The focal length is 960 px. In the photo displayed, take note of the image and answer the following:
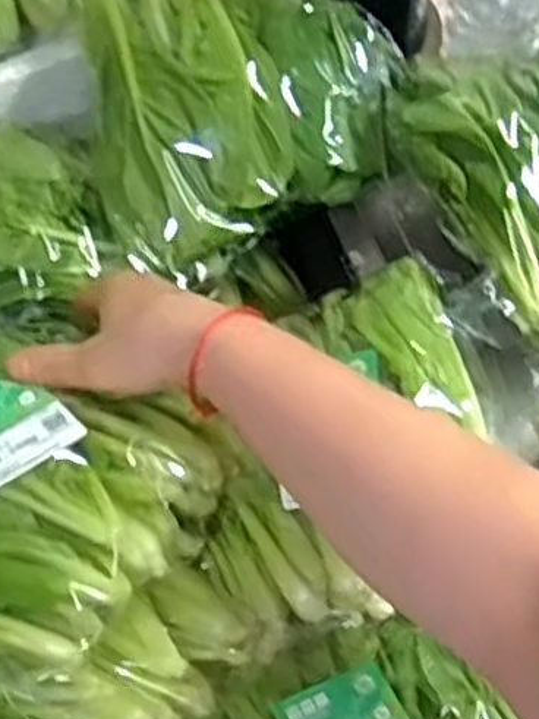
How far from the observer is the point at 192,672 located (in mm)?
454

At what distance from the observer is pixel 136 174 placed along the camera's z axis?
56.7 centimetres

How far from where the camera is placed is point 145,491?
0.469m

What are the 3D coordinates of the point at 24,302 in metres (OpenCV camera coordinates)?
(-0.142, -0.030, 0.582)

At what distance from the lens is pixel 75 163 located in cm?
61.0

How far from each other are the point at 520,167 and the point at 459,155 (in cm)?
3.4

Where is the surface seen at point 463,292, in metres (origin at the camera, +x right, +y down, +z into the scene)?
(0.111, -0.036, 0.556)

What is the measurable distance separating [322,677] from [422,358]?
0.577ft

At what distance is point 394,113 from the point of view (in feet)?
1.845

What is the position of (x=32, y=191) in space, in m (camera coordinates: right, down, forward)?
(-0.136, -0.094, 0.590)

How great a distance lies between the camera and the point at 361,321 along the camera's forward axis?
53.2 centimetres

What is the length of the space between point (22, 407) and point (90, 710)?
0.152 m

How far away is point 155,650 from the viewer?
0.456 m

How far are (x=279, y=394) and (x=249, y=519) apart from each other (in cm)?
12.0

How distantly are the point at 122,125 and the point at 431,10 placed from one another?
8.68 inches

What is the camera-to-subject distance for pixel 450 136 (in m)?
0.545

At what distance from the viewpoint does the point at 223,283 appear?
0.636 metres
